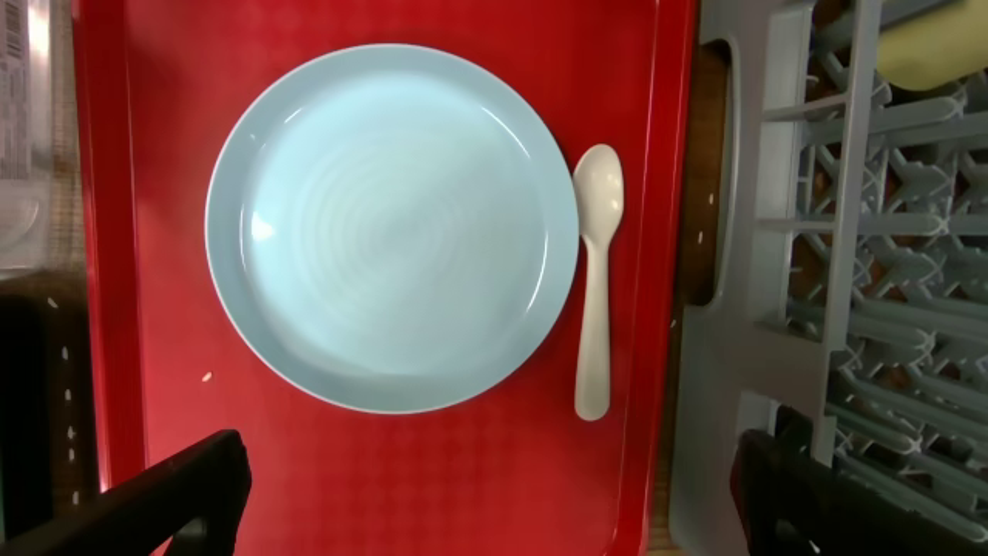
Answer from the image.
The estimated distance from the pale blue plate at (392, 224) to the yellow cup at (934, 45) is 28.8 centimeters.
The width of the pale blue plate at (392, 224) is 18.7 centimeters.
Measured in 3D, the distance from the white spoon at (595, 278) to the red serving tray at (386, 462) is 15.9 centimeters.
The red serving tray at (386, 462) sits 28.6 centimeters from the camera.
